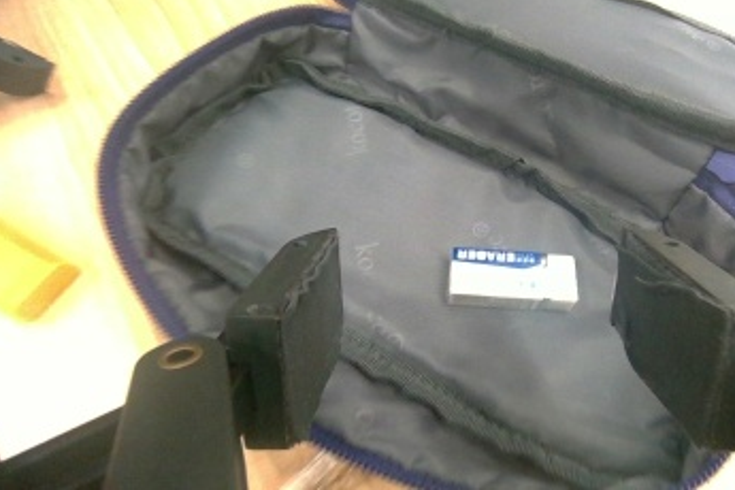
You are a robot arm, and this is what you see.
**Question:** Along whichever side is longest, how long is the small white eraser at (512, 278)?
[A] 0.044 m [B] 0.013 m [C] 0.081 m [D] 0.024 m
**Answer:** [A] 0.044 m

**Question:** What's the depth of the small white eraser at (512, 278) in this frame?
[A] 0.346 m [B] 0.157 m
**Answer:** [B] 0.157 m

**Question:** Any idea how wide the small white eraser at (512, 278) is?
[A] 0.096 m [B] 0.055 m [C] 0.019 m [D] 0.032 m
**Answer:** [C] 0.019 m

